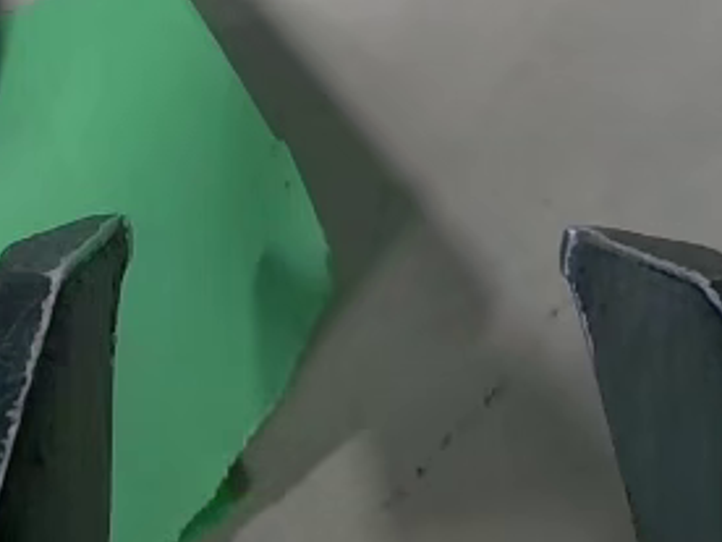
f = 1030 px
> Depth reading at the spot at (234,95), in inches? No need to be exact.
approx. 5 in
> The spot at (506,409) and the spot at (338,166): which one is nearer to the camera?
the spot at (506,409)
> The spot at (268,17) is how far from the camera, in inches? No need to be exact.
approx. 6 in
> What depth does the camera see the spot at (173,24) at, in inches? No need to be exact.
approx. 6 in
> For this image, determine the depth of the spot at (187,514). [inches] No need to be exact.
approx. 5 in
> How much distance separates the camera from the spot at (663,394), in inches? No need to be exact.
approx. 4 in
